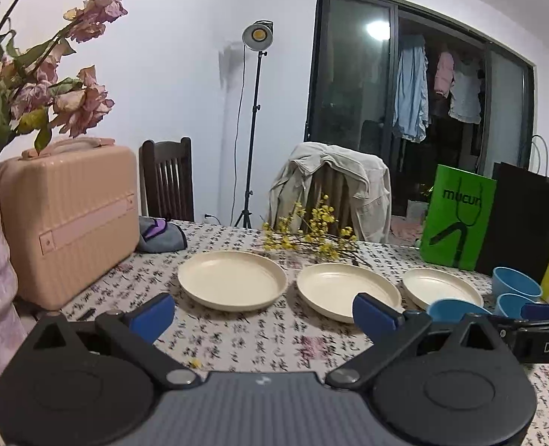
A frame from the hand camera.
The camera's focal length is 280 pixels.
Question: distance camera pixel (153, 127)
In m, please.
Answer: 0.932 m, roughly.

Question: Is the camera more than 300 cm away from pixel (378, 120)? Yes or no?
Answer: no

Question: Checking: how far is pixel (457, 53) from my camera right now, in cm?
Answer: That's 214.8 cm.

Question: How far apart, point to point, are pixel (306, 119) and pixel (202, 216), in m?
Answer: Looks like 1.022 m.

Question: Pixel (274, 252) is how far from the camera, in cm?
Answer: Roughly 69.7 cm from the viewpoint.

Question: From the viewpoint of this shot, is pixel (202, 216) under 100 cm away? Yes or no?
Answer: no

